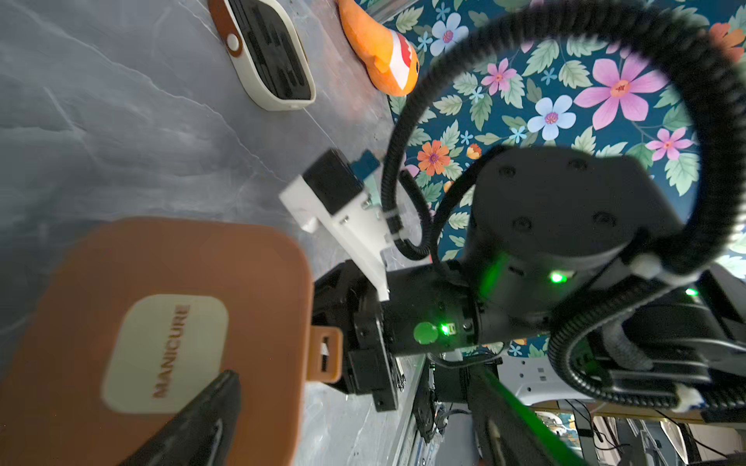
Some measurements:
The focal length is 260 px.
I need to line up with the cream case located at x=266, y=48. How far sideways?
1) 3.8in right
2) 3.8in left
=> 2)
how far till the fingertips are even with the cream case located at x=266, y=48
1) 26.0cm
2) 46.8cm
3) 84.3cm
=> 1)
